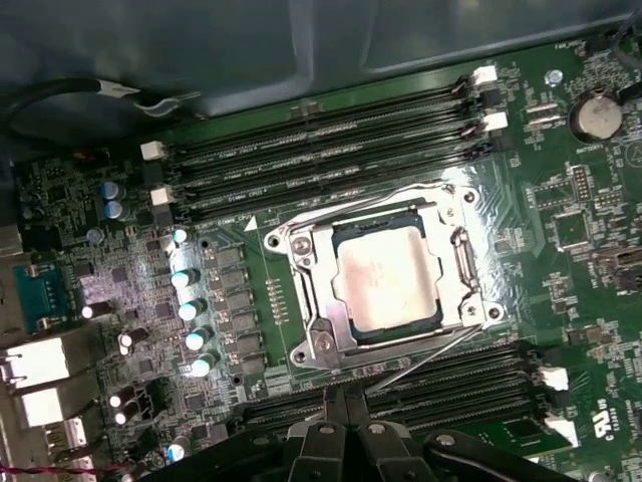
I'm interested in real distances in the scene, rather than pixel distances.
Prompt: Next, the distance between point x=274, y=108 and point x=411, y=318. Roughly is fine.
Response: 0.12 m

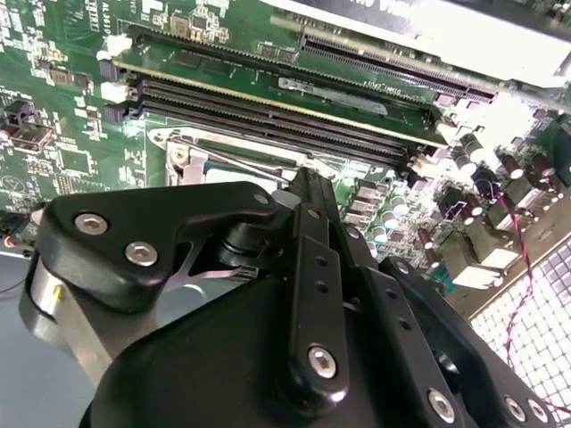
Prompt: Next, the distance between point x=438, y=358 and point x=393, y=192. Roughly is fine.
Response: 0.12 m

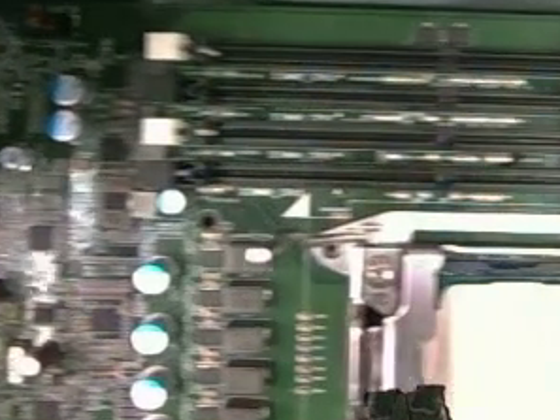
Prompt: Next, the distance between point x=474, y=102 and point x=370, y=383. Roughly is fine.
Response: 0.08 m

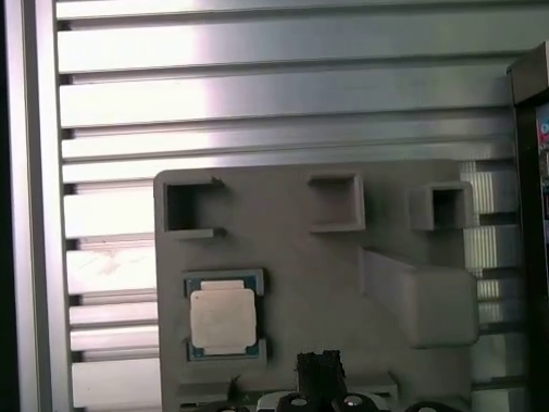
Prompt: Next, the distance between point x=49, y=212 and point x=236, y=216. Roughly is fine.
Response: 0.14 m

